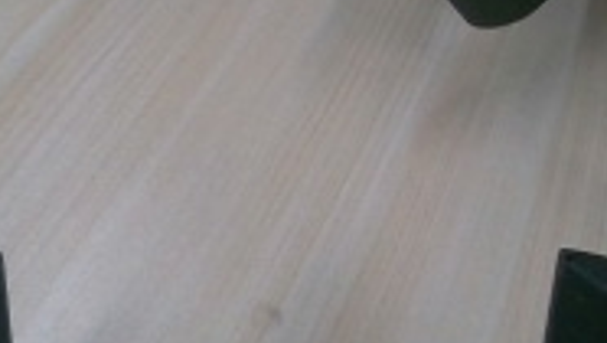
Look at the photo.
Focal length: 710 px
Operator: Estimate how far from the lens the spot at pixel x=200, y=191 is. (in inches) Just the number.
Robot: 5.9
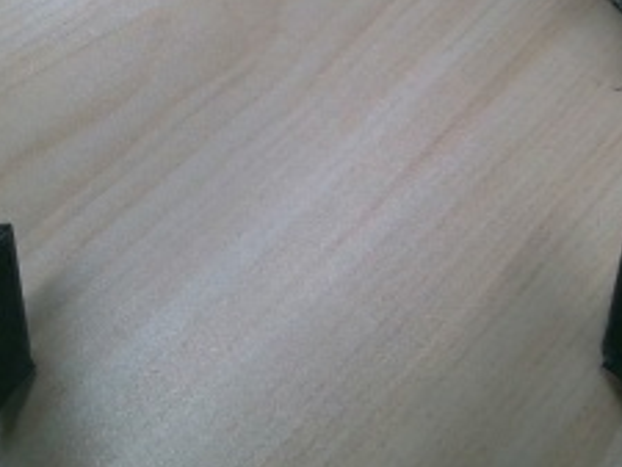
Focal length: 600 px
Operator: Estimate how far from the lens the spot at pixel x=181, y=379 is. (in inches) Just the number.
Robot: 3.8
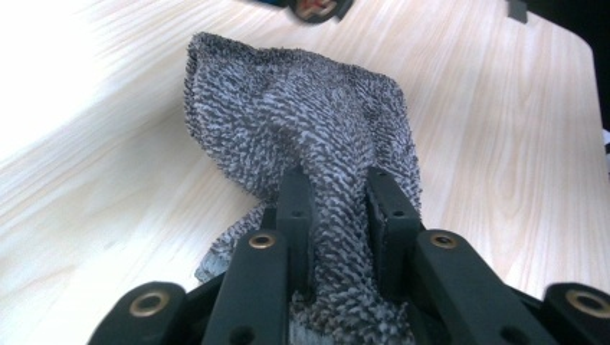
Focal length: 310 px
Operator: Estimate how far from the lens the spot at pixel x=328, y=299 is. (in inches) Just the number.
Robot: 2.9
